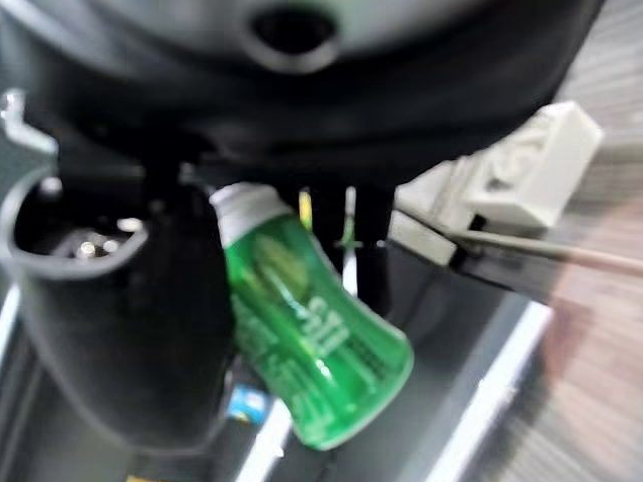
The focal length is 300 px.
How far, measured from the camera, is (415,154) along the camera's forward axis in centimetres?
6.6

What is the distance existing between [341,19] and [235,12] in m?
0.014

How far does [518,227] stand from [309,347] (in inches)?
37.36

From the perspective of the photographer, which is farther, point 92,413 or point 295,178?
point 295,178

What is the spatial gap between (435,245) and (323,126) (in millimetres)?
942

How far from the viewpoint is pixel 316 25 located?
0.145 feet

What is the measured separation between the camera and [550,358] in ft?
2.074

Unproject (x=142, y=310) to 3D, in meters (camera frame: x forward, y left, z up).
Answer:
(0.052, 0.031, -0.012)

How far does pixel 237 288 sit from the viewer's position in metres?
0.089

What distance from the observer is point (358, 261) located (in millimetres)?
148

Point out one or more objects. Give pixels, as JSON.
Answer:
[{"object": "green bottle", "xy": [306, 342]}]

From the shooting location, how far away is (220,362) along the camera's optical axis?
0.237 ft

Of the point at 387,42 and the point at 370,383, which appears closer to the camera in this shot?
the point at 387,42

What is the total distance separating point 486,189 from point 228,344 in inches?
38.12

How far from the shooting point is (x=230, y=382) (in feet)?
0.263

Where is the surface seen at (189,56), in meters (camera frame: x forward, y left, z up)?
(0.047, 0.020, 0.028)

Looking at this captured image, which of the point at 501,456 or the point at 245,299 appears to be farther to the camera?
the point at 501,456

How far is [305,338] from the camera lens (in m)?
0.088
